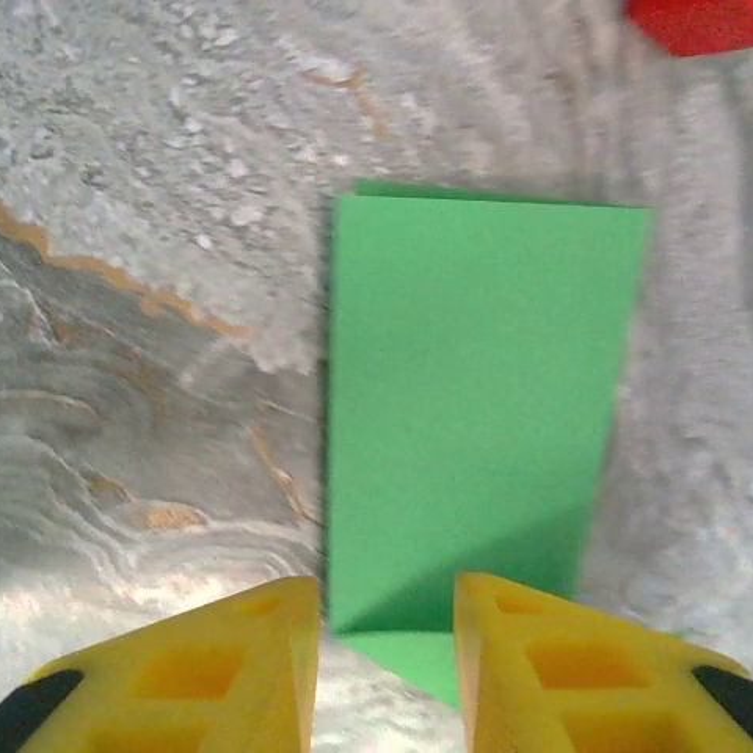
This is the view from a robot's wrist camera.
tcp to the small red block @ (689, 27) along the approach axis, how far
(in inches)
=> Roughly 4.2 inches ahead of the tips.
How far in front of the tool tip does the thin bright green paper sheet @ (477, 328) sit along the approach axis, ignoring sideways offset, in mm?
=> Estimated 63 millimeters.
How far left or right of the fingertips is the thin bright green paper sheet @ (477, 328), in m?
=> My estimate is 0.021 meters right.
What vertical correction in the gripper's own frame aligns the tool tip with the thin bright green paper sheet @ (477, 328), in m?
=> Shift 0.021 meters up.
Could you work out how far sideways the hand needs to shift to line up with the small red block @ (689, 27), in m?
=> Close to 0.076 meters right.
